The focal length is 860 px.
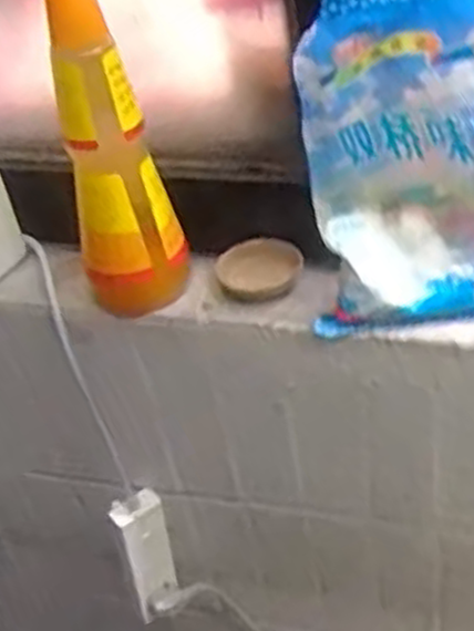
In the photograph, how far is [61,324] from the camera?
2.662ft

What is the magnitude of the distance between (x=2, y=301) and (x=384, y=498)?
0.417m

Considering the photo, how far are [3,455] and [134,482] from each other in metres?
0.177

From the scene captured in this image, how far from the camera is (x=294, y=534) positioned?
92.0 cm

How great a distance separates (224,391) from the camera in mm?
808

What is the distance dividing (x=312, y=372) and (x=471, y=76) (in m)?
0.290

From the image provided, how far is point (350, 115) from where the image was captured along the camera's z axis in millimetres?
612

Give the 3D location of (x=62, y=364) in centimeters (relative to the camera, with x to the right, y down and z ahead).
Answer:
(-17.0, 4.8, 85.5)

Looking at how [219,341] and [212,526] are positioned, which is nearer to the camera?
[219,341]

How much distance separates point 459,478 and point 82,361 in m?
0.375

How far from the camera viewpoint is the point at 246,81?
0.848 m

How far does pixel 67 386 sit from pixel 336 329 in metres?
0.317

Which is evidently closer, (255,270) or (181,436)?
(255,270)

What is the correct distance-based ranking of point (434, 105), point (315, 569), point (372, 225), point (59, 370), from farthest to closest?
1. point (315, 569)
2. point (59, 370)
3. point (372, 225)
4. point (434, 105)

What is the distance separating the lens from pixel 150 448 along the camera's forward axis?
898 mm

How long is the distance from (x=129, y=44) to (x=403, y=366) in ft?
2.083

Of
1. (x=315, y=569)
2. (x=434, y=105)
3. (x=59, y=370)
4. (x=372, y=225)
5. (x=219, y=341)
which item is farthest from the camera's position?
(x=315, y=569)

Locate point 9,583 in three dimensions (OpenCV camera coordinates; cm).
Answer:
(-31.2, 37.1, 120.8)

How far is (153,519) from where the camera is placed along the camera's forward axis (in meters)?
0.920

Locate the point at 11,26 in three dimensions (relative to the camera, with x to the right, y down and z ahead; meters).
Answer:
(-0.284, -0.367, 1.109)

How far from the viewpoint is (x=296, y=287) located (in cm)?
73.5

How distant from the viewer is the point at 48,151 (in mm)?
823

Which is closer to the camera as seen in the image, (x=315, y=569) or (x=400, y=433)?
(x=400, y=433)
